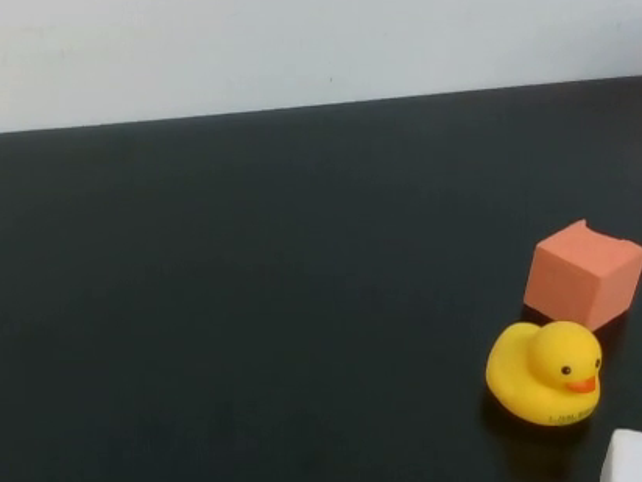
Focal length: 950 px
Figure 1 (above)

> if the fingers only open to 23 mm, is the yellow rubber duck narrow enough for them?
No.
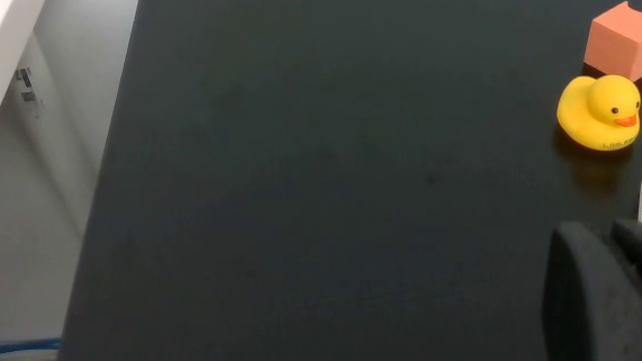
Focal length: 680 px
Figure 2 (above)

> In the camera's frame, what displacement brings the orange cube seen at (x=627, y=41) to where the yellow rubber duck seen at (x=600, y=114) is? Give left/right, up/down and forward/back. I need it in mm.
left 34, down 48, back 43
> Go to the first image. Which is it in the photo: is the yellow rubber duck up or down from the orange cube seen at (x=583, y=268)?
down
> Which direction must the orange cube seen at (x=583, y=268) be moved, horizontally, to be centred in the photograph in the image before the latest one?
left
